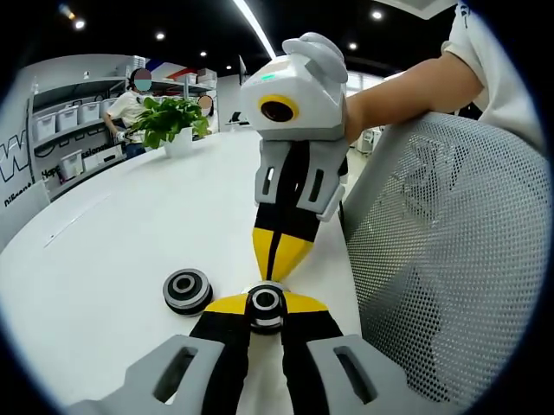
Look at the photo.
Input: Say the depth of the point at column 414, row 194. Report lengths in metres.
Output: 0.154
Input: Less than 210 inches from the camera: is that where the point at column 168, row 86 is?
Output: Yep.
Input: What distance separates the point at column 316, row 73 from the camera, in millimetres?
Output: 90
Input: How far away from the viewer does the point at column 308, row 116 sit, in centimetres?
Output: 10.6
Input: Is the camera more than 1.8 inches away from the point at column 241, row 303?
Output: Yep.
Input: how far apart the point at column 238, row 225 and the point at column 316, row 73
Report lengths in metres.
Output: 0.201
